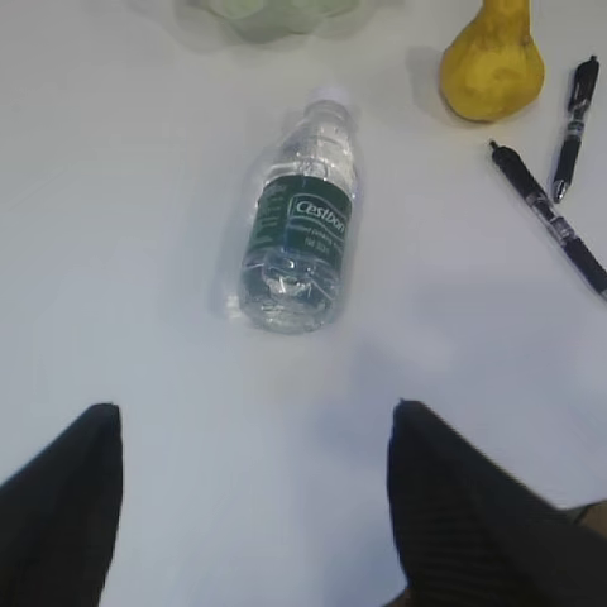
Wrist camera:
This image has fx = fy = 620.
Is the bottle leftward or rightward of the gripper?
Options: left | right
right
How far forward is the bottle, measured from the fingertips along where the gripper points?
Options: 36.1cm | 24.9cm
24.9cm
